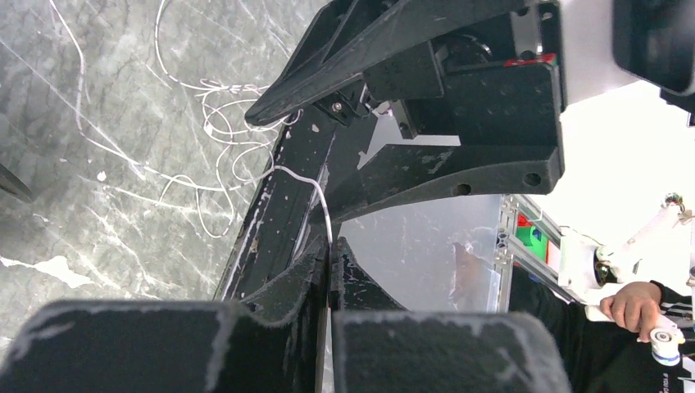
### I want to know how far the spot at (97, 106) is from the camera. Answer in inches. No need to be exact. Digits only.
12

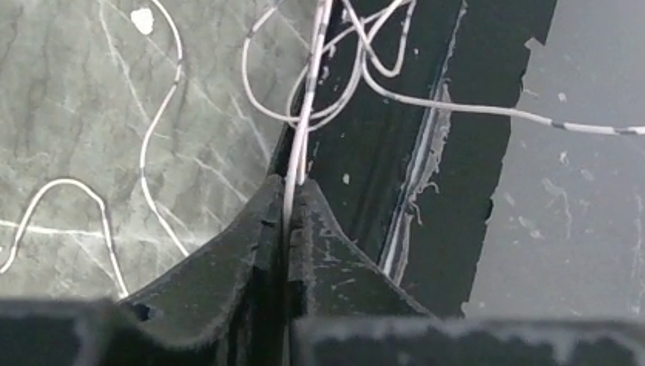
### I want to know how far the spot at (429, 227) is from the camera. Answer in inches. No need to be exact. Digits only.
13

